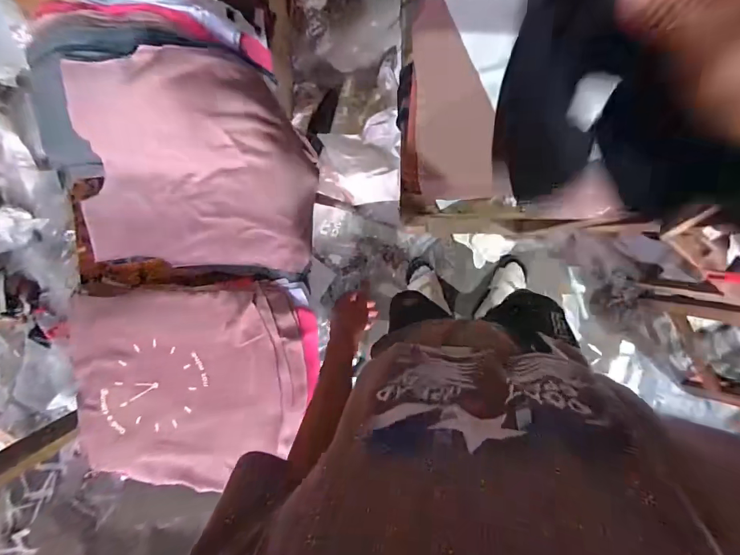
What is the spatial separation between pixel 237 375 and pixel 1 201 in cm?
148.7

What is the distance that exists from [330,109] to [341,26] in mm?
314

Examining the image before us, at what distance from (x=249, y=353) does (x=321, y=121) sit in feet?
3.141

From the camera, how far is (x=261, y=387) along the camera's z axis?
0.716 meters

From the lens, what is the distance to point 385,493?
0.248m

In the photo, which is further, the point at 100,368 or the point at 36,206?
the point at 36,206

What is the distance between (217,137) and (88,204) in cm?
30.8

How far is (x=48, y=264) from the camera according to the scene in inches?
59.54

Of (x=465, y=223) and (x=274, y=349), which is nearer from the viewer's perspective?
(x=274, y=349)

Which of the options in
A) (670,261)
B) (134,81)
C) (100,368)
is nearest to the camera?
(134,81)

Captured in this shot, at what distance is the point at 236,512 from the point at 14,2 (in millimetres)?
2071

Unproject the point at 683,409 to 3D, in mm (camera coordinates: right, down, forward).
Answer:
(1079, 456, 1365)

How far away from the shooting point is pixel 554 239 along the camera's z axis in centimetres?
138.3

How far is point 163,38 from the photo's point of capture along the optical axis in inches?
25.82

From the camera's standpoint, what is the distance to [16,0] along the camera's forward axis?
1447mm

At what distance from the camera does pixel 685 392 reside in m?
1.375

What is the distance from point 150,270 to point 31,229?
1277 mm

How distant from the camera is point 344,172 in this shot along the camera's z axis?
4.239ft

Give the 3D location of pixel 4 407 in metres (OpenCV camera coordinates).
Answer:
(-1.447, 0.516, 1.571)

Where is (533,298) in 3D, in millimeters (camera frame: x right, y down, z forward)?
(356, 45, 863)

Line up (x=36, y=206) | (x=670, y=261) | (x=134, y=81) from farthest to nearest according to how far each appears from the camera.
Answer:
1. (x=36, y=206)
2. (x=670, y=261)
3. (x=134, y=81)

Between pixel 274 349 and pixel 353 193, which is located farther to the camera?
pixel 353 193

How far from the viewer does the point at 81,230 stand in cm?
79.3
